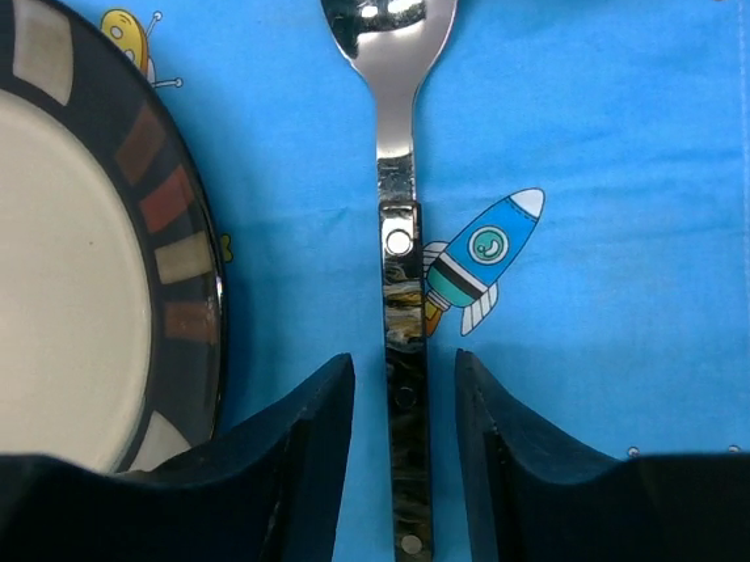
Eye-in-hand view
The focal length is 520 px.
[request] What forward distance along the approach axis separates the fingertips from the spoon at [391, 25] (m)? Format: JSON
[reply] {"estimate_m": 0.080}
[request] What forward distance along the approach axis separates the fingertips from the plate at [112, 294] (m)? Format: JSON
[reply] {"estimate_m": 0.031}
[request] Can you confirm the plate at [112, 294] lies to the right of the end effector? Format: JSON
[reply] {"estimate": false}
